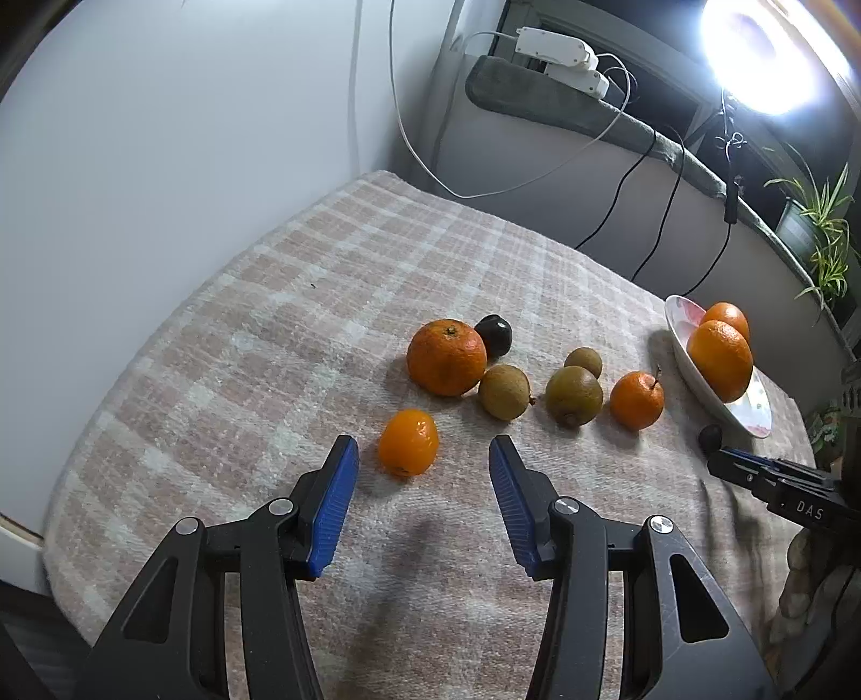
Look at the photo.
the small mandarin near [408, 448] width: 2.3 centimetres
